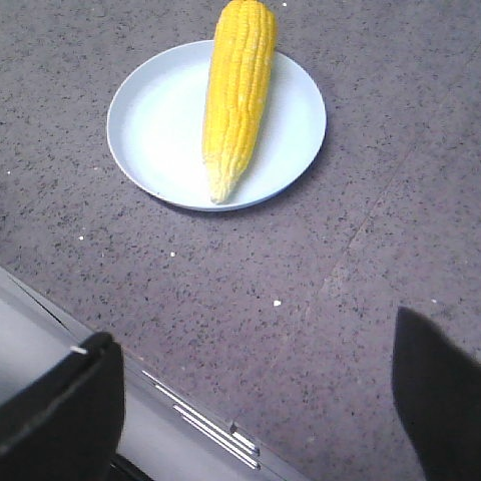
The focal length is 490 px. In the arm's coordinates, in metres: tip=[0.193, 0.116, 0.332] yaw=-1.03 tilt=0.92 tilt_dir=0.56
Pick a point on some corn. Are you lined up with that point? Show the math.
Corn: pixel (247, 25)
Where the gripper would land if lowered vertically: (271, 472)
Offset right in the picture ≈ -0.010 m
Offset up in the picture ≈ 0.323 m
Picture right, in the arm's axes = (cos(yaw), sin(yaw)) = (cos(-1.03), sin(-1.03)) = (0.515, -0.857)
Picture up, in the arm's axes = (-sin(yaw), cos(yaw)) = (0.857, 0.515)
Move = offset right * picture right + offset up * picture up = -0.010 * (0.515, -0.857) + 0.323 * (0.857, 0.515) = (0.272, 0.175) m
Goal = tip + move = (0.193, 0.116) + (0.272, 0.175) = (0.465, 0.291) m
Length of the move = sqrt(0.272^2 + 0.175^2) = 0.323 m
Lined up (within 0.02 m)? 0.323 >= 0.02, so no
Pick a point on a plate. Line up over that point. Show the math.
Plate: pixel (155, 114)
Where the gripper would land if lowered vertically: (271, 472)
Offset right in the picture ≈ -0.095 m
Offset up in the picture ≈ 0.285 m
Picture right, in the arm's axes = (cos(yaw), sin(yaw)) = (cos(-1.03), sin(-1.03)) = (0.515, -0.857)
Picture up, in the arm's axes = (-sin(yaw), cos(yaw)) = (0.857, 0.515)
Move = offset right * picture right + offset up * picture up = -0.095 * (0.515, -0.857) + 0.285 * (0.857, 0.515) = (0.195, 0.228) m
Goal = tip + move = (0.193, 0.116) + (0.195, 0.228) = (0.388, 0.344) m
Length of the move = sqrt(0.195^2 + 0.228^2) = 0.300 m
Already lined up (within 0.02 m)? 0.300 >= 0.02, so no
